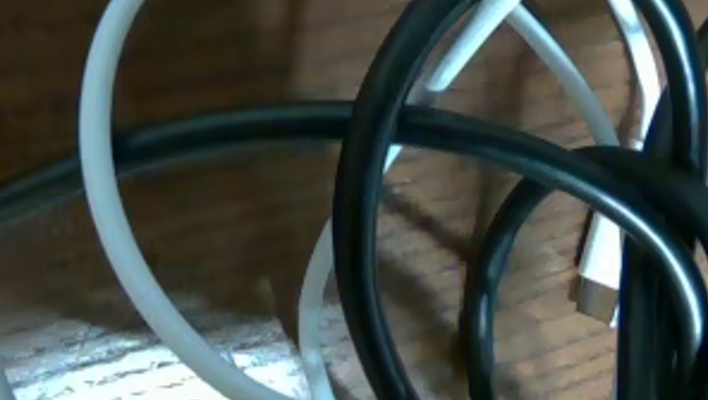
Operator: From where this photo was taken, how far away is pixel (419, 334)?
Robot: 5.0 in
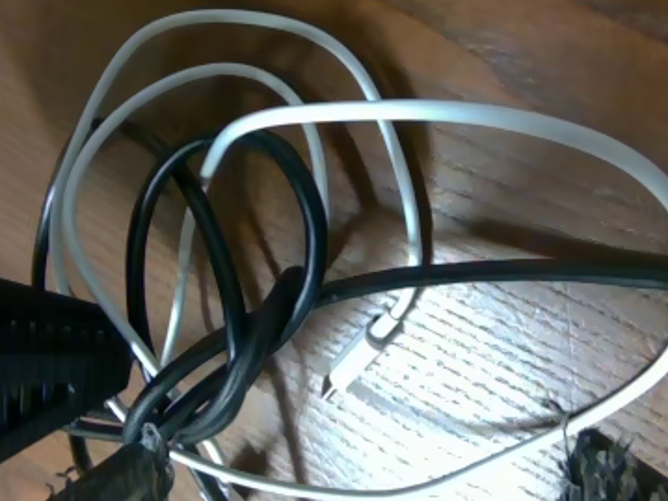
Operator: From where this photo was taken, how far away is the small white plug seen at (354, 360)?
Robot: 6.3 in
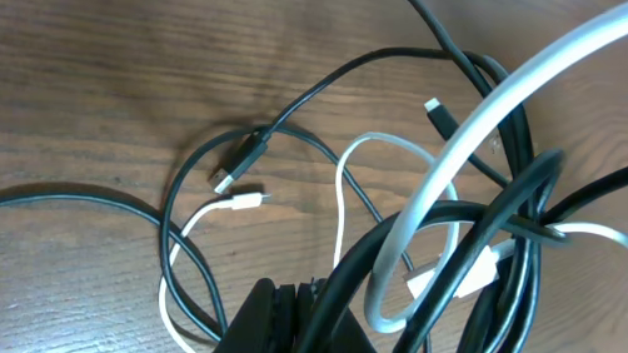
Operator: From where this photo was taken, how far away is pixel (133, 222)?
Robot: 8.3 in
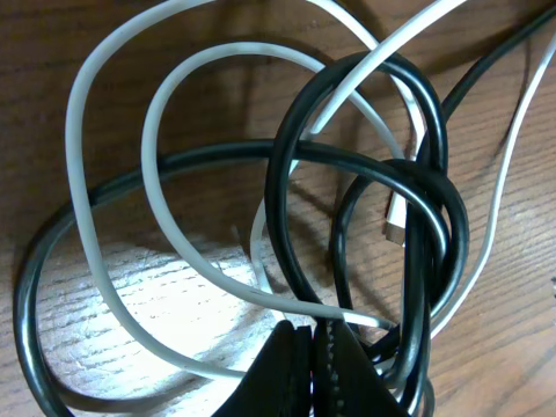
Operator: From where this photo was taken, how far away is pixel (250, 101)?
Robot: 4.1 in
